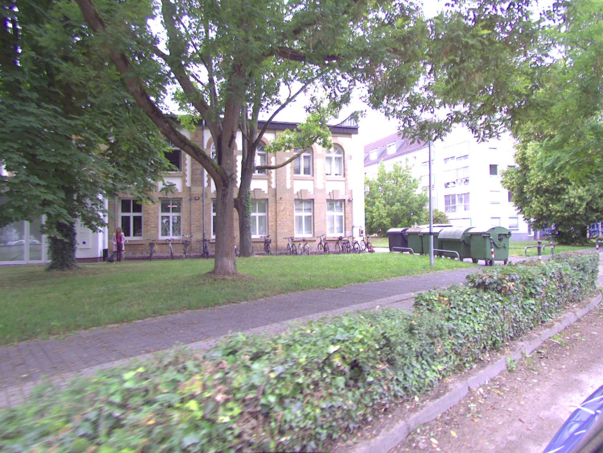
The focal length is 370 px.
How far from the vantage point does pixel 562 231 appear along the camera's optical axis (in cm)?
3018

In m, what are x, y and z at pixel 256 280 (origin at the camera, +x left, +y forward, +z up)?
(1.07, 8.87, -1.23)

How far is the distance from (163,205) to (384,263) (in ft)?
52.5

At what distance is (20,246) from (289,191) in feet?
47.8

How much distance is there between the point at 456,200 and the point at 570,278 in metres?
44.9

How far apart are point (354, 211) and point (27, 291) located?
18608 mm

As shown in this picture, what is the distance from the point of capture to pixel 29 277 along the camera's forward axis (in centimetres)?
1100

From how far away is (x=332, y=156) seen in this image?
78.9 feet

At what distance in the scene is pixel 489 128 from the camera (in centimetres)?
850

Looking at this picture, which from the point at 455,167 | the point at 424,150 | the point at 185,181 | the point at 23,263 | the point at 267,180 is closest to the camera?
the point at 23,263

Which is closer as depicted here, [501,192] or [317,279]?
[317,279]

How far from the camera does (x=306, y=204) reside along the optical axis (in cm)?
2386

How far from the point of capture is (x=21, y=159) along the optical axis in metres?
7.84

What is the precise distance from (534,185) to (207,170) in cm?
2850

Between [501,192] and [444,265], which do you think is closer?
[444,265]

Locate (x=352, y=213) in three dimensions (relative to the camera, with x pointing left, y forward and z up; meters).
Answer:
(-3.22, 23.89, 0.78)

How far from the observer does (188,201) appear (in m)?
21.2

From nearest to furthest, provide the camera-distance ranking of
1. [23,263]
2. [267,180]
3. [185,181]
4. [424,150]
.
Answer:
[23,263] < [185,181] < [267,180] < [424,150]

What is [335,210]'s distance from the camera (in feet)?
80.1

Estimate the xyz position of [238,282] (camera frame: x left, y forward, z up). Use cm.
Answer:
(142, 839, -121)

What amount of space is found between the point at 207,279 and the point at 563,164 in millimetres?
14724

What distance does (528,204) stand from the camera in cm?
3067

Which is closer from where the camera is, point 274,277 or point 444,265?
point 274,277
